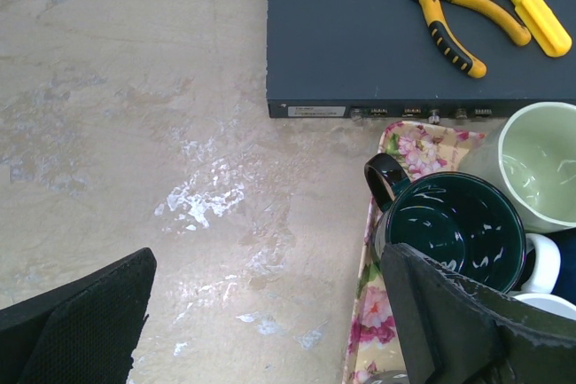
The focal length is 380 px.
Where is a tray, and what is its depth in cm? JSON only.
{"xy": [428, 148], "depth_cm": 34.4}
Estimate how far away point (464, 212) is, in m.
0.28
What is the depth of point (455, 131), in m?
0.33
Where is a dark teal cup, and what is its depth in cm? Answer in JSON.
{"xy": [449, 215], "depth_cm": 30.3}
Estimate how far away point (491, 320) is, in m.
0.07
